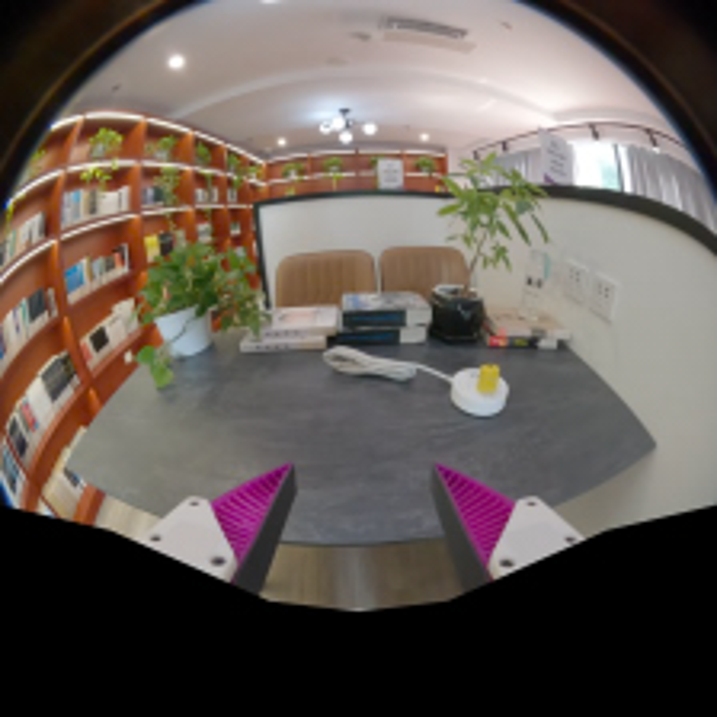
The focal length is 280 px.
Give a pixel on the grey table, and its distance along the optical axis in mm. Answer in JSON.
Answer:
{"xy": [321, 433], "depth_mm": 409}

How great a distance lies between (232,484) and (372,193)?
160.5 centimetres

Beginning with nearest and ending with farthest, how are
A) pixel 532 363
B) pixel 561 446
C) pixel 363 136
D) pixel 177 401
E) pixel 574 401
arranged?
pixel 561 446, pixel 574 401, pixel 177 401, pixel 532 363, pixel 363 136

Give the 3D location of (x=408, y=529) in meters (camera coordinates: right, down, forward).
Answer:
(0.054, 0.190, 0.264)

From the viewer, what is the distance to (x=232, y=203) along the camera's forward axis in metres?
3.10

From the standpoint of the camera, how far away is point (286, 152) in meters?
3.75

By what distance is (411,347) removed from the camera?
634 mm

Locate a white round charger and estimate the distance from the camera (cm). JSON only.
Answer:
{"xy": [481, 392], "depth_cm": 42.2}

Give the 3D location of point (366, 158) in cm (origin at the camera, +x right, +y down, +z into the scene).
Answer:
(12.6, -340.6, 389.9)

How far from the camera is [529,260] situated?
592mm

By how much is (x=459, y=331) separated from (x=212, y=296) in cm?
59.9

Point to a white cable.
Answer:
(379, 366)

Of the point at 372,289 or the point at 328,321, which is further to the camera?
the point at 372,289

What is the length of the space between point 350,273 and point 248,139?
10.874ft

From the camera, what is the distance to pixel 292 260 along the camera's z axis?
1082mm

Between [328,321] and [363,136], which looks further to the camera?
[363,136]

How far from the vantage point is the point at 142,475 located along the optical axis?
30.7 cm

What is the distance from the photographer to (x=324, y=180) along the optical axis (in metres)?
4.09

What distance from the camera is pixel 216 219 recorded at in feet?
9.15

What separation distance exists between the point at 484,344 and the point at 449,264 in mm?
647
